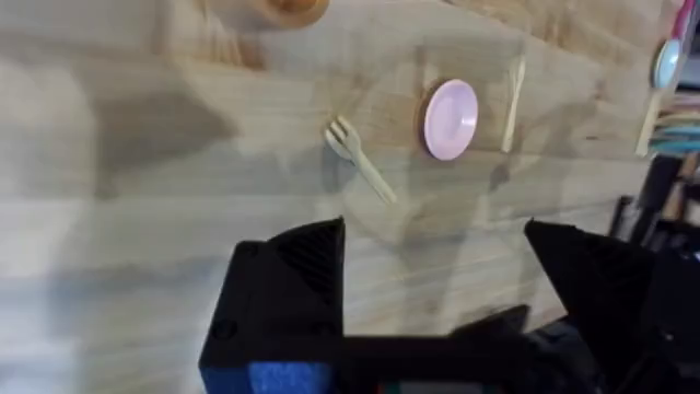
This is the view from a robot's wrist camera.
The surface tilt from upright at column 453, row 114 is 86°.
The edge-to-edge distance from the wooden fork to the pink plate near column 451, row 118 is 5.4 centimeters.
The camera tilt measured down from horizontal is 48°.
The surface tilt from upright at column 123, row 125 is 90°.
